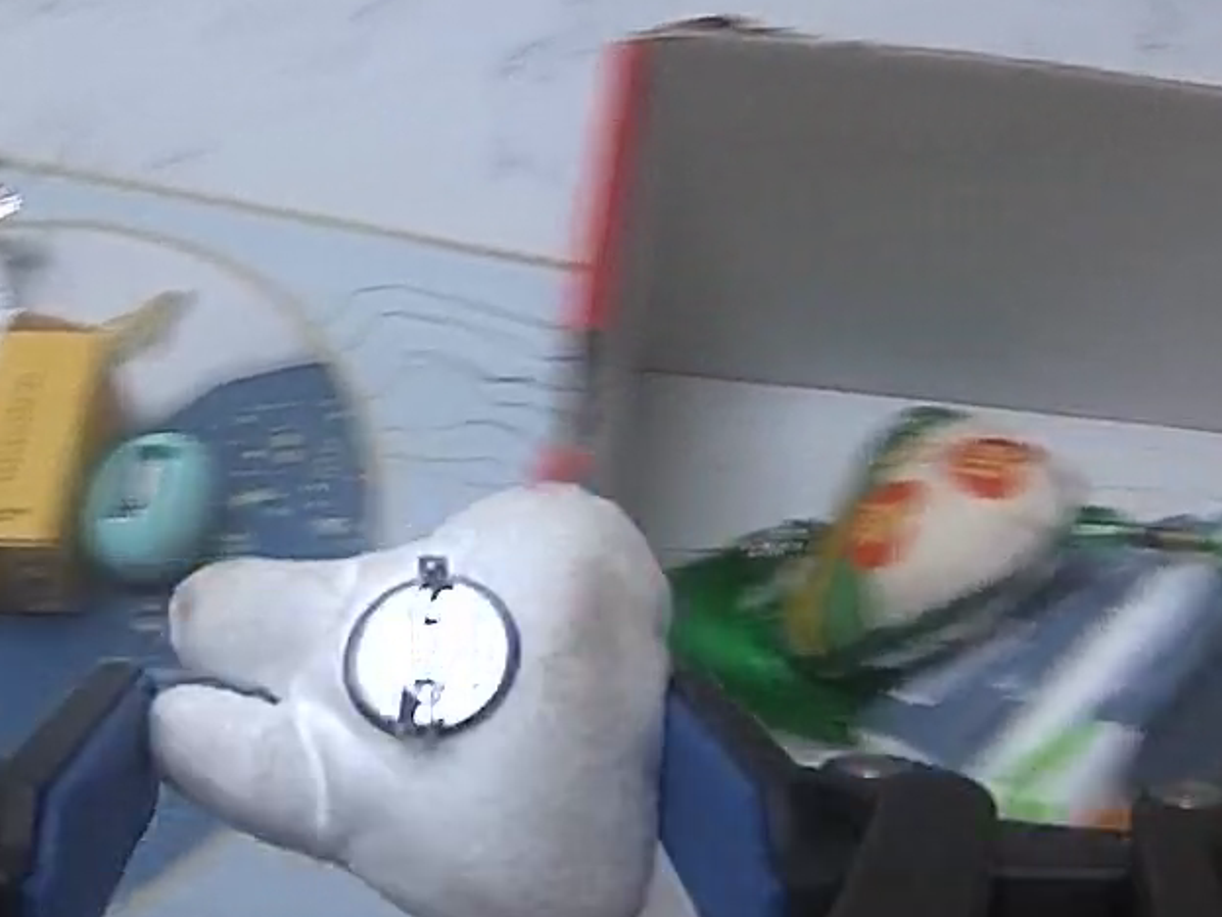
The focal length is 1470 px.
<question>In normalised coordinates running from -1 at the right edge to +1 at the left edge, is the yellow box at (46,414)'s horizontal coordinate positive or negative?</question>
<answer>positive</answer>
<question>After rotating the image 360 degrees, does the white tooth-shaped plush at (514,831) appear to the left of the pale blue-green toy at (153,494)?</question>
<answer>no</answer>
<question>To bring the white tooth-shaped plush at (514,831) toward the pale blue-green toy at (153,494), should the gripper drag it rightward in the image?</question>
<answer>no</answer>
